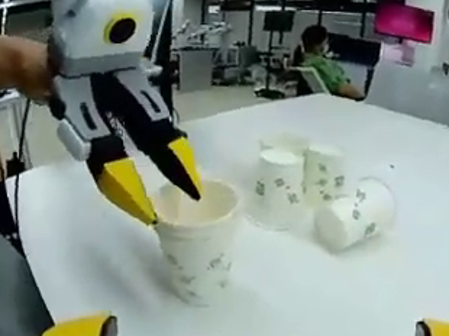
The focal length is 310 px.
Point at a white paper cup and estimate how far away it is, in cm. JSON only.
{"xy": [196, 231], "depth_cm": 21.3}
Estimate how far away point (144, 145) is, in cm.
23.4
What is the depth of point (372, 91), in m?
1.186
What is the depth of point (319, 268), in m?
0.314
